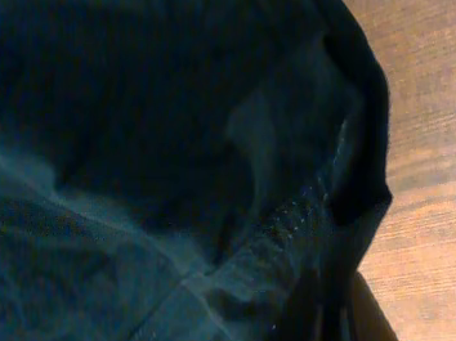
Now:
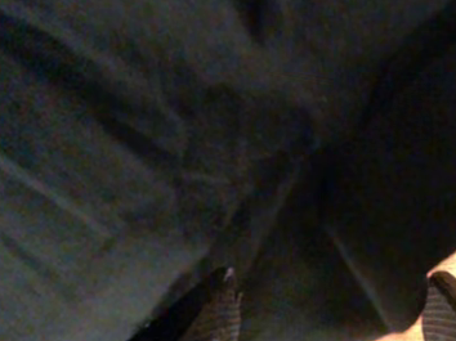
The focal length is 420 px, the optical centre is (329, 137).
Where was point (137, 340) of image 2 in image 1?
on the gripper
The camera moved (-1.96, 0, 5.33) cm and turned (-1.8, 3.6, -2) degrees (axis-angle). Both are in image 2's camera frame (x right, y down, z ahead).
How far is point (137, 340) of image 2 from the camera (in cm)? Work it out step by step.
Match in image 1: it moves with the camera, so can't triangulate
Estimated depth ≈ 6.1 cm
